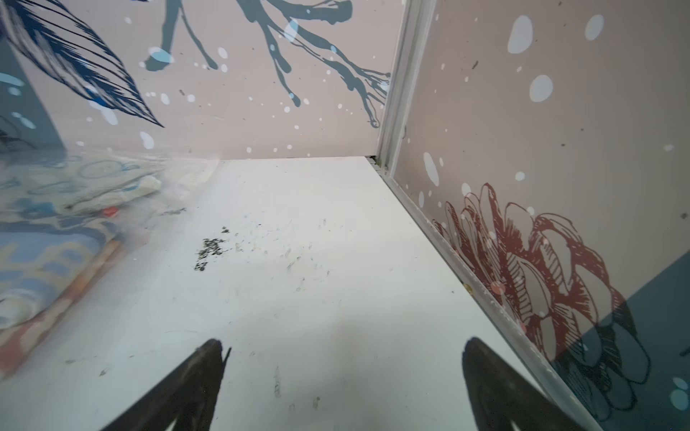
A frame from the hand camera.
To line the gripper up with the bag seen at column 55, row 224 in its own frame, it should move 280 millimetres left and 26 millimetres down.
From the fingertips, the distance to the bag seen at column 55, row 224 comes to 314 millimetres.
